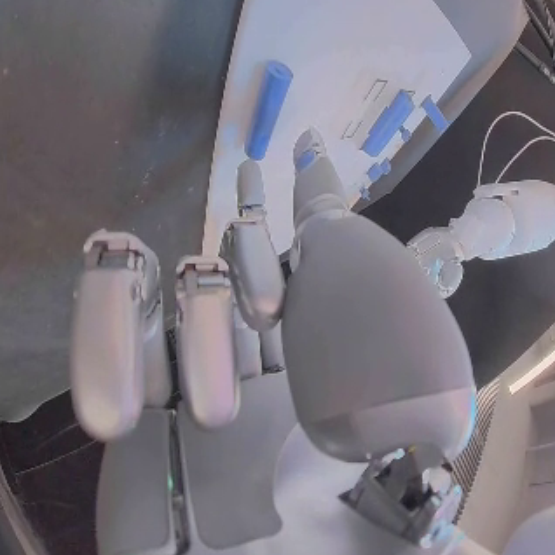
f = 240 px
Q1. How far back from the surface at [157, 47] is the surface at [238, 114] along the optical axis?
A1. Approximately 5.2 cm.

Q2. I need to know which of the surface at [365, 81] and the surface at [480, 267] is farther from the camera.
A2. The farther one is the surface at [480, 267].

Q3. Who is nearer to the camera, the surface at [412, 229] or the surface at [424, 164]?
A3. That's the surface at [424, 164].

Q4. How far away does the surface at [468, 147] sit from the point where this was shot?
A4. Depth: 55.0 cm.

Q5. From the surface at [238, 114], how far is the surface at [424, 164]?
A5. About 82.0 cm apart.

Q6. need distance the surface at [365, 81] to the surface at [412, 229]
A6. I get 80.2 cm.

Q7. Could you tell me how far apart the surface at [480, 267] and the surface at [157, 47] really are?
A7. 107.9 cm or so.

